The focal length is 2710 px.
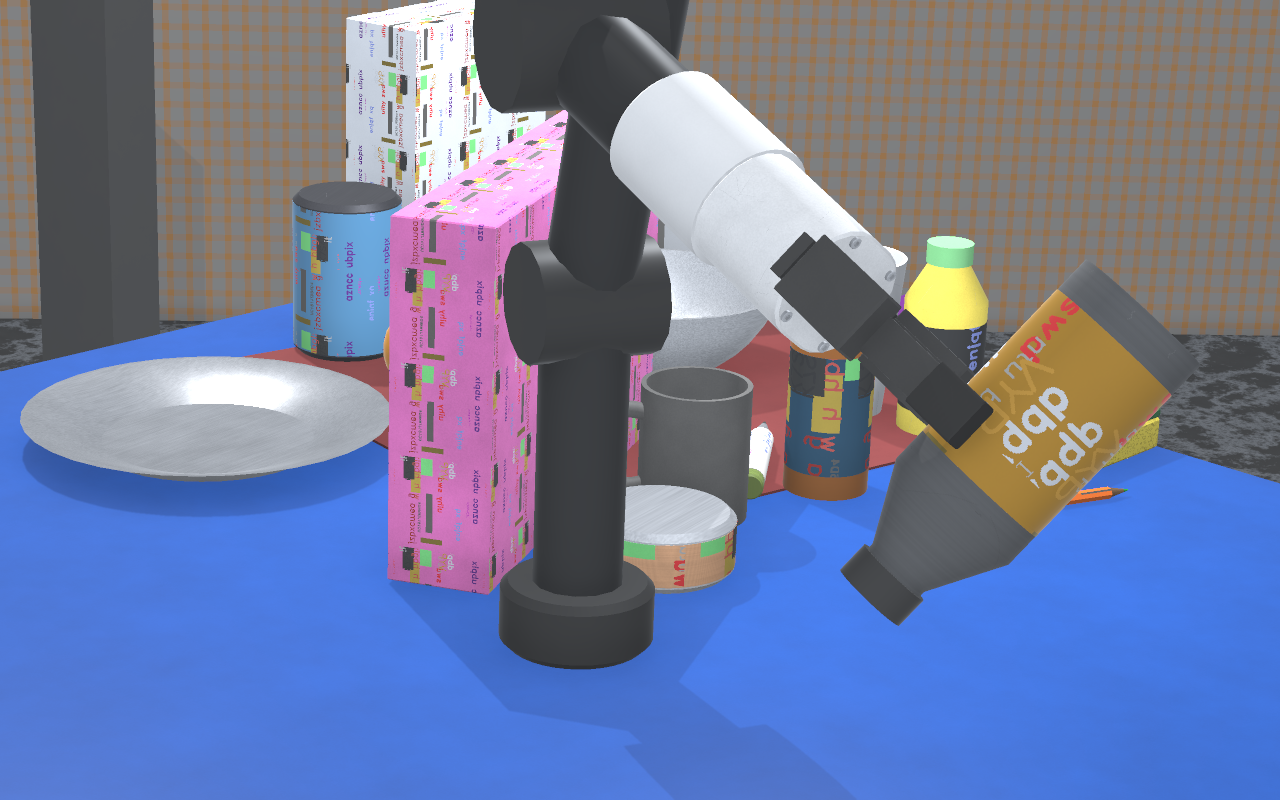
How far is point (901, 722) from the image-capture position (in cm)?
134.5

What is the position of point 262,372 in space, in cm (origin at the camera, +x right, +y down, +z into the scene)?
(-24.7, -1.8, 177.9)

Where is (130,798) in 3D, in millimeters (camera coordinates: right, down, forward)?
(-233, 182, 1239)

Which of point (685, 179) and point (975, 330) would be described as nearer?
point (685, 179)

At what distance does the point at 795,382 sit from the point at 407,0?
3390mm

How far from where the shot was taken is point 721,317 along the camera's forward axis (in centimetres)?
178.6

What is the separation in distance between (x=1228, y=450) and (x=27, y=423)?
10.591 feet

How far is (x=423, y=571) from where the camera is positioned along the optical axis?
4.862 ft

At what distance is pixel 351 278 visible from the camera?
183.0cm

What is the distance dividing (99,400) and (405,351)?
35.9 cm

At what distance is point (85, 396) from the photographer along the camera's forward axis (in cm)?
172.6

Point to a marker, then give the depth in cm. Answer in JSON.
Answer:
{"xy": [759, 459], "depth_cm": 165.1}

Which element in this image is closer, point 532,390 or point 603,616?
point 603,616

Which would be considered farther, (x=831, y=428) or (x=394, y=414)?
(x=831, y=428)

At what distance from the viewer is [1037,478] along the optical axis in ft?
3.183

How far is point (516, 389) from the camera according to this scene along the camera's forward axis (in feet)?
4.838

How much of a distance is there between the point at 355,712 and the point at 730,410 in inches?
12.93

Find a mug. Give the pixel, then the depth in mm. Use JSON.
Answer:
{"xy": [695, 432], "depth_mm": 1554}

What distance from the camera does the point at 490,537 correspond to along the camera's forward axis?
4.806ft
